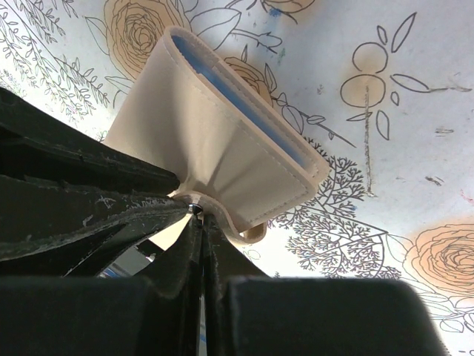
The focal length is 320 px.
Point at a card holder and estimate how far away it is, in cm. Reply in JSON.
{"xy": [196, 125], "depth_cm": 11.9}
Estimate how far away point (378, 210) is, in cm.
12.1
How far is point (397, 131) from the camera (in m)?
0.101
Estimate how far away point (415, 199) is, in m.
0.112
